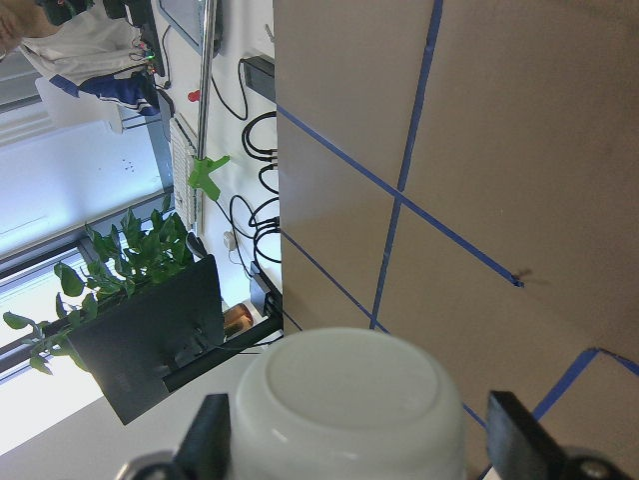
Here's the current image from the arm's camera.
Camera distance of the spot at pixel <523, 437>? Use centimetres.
~12.2 centimetres
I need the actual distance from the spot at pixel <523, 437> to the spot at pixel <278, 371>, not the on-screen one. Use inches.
~2.9 inches
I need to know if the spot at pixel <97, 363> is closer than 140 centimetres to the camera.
yep
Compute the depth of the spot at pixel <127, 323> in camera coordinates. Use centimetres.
~94.2 centimetres
